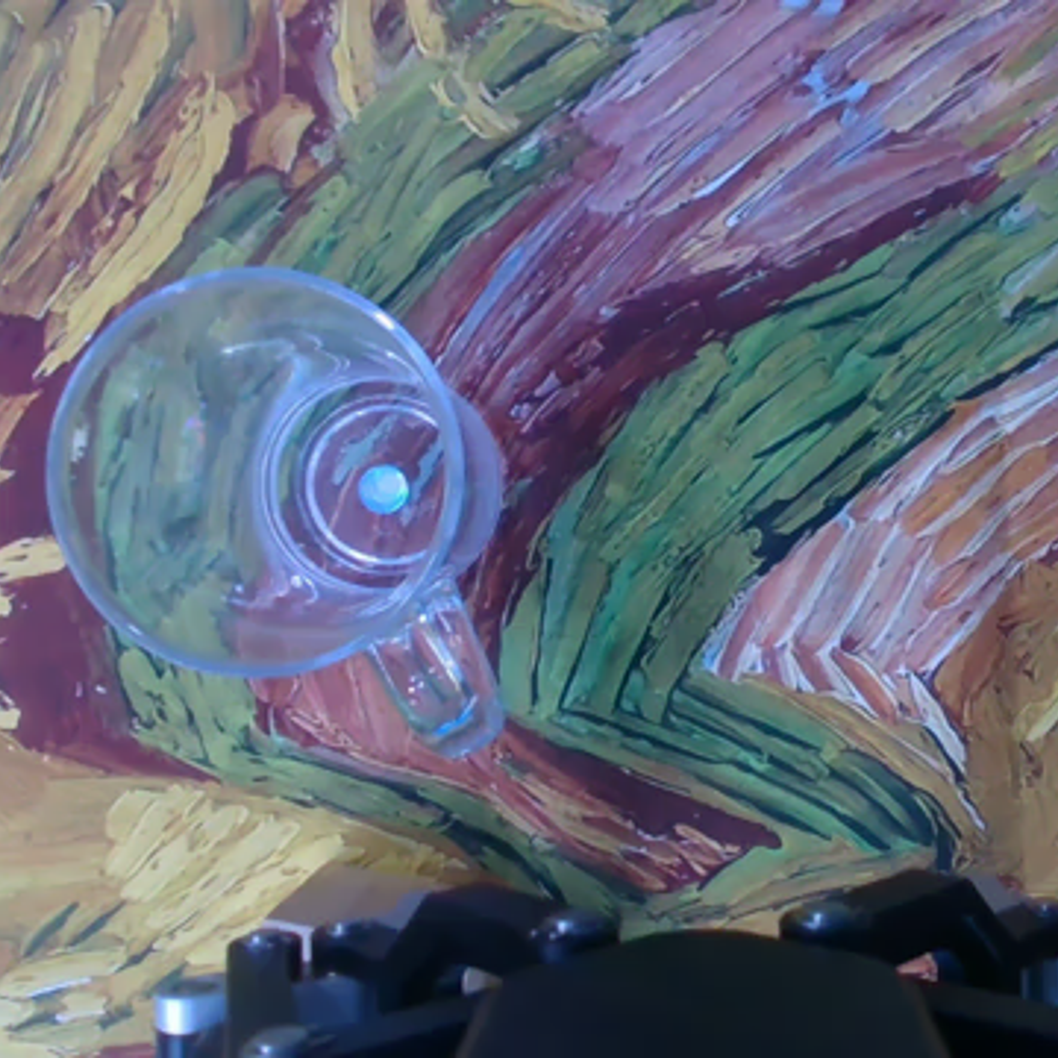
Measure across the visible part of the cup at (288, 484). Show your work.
Real span ≈ 13.5 cm
Opposite edges: (59, 406), (479, 549)
Span in pixels = √((479 - 59)² + (549 - 406)²) = 444 px
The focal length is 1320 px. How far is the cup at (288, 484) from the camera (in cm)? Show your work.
Depth = focal length × real span / span in pixels = 1320 × 13.5 / 444 = 40.1 cm
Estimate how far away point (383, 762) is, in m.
0.415
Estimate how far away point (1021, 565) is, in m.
0.420
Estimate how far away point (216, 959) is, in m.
0.416
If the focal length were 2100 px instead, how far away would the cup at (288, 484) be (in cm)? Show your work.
Depth = focal length × real span / span in pixels = 2100 × 13.5 / 444 = 63.9 cm
